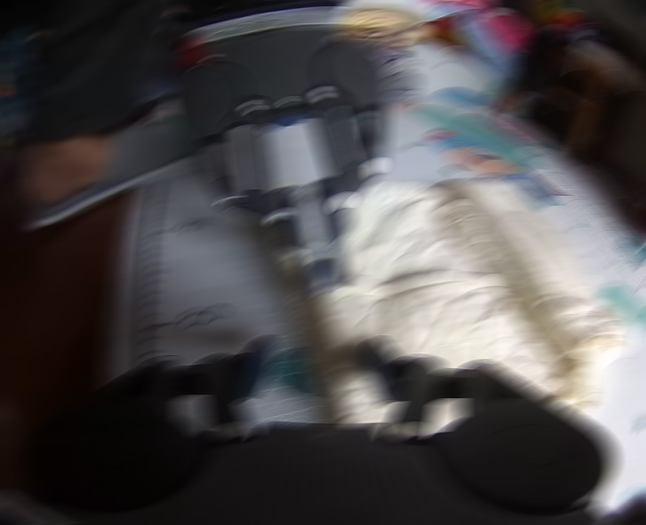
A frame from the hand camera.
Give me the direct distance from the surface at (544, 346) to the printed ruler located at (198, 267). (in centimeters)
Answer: The real-world distance between the surface at (544, 346) and the printed ruler located at (198, 267) is approximately 30.0 centimeters.
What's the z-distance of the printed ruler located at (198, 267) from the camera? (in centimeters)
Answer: The camera's distance to the printed ruler located at (198, 267) comes out to 22.9 centimeters.
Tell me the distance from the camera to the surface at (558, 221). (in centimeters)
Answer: The camera's distance to the surface at (558, 221) comes out to 39.1 centimeters.
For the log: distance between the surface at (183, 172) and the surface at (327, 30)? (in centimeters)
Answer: The surface at (183, 172) and the surface at (327, 30) are 27.6 centimeters apart.
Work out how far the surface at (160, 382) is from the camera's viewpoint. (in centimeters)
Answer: As far as I can tell, the surface at (160, 382) is 7.1 centimeters from the camera.
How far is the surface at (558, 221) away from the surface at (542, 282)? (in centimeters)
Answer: The vector from the surface at (558, 221) to the surface at (542, 282) has a length of 30.2 centimeters.
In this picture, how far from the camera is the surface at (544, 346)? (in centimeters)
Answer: The surface at (544, 346) sits 20.0 centimeters from the camera.
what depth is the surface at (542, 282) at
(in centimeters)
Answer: From the viewpoint of this photo, the surface at (542, 282) is 20.9 centimeters away.
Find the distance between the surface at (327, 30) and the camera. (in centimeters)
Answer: The surface at (327, 30) has a depth from the camera of 11.0 centimeters.
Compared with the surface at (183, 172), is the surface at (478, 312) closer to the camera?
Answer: Yes.
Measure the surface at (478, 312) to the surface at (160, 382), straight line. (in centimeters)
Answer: The Euclidean distance from the surface at (478, 312) to the surface at (160, 382) measures 21.2 centimeters.
